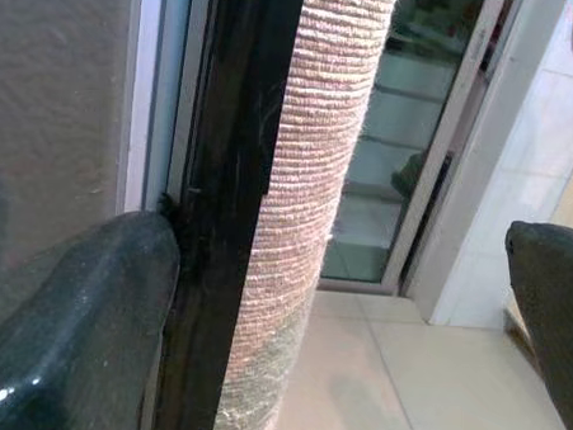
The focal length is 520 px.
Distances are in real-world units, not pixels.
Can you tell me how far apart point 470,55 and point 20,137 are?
1.11 meters

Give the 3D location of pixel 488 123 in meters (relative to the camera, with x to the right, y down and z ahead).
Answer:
(0.450, -0.202, 1.114)

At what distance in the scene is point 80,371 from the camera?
0.208ft

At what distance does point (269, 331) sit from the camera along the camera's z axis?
0.382ft

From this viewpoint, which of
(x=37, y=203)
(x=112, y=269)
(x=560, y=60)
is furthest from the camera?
(x=560, y=60)

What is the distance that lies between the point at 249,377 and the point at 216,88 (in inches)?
2.79

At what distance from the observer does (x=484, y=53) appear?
3.511 feet

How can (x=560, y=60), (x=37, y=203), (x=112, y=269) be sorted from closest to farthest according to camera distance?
(x=112, y=269) < (x=37, y=203) < (x=560, y=60)

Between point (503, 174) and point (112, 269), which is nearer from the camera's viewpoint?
point (112, 269)

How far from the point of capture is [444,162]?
1.21m

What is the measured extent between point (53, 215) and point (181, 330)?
3.4 centimetres

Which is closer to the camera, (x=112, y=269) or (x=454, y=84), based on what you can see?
(x=112, y=269)

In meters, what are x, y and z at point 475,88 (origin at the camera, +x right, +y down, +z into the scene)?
(0.421, -0.281, 1.110)

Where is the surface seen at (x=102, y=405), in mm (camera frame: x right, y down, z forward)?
(-24, 25, 70)

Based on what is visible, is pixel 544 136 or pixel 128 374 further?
pixel 544 136

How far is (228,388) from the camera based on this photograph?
0.403ft

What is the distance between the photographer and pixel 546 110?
1.05 meters

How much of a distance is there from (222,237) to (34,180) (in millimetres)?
37

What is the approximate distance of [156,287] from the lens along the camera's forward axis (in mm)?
86

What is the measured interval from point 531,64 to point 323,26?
1.10 metres

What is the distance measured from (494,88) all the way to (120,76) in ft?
3.74

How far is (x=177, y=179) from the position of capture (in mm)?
95

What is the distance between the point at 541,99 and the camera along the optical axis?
1.04 metres
